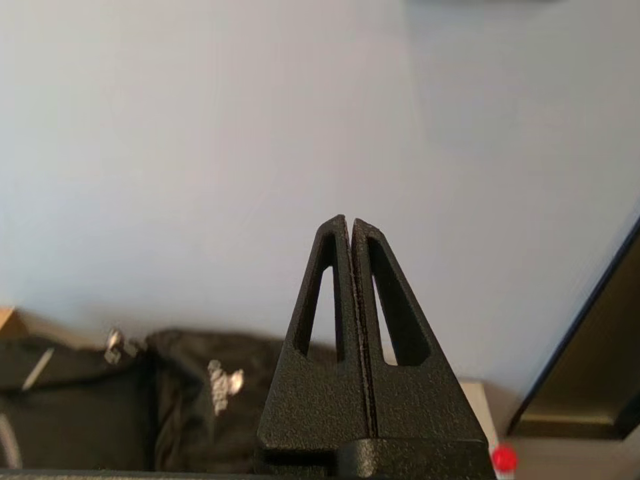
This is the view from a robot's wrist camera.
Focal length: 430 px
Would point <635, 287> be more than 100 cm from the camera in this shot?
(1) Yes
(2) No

2

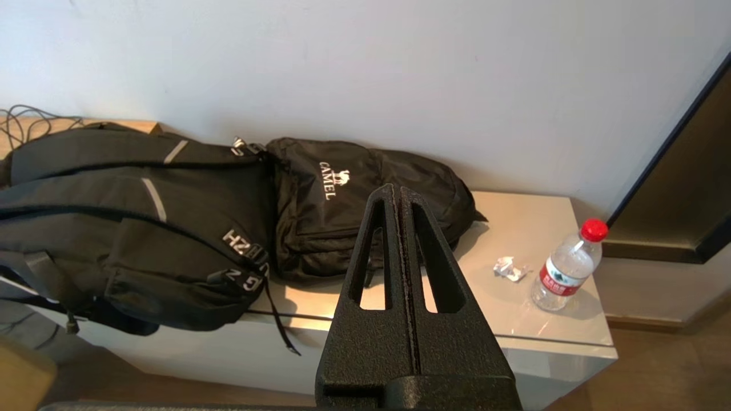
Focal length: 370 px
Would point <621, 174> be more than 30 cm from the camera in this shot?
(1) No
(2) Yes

2

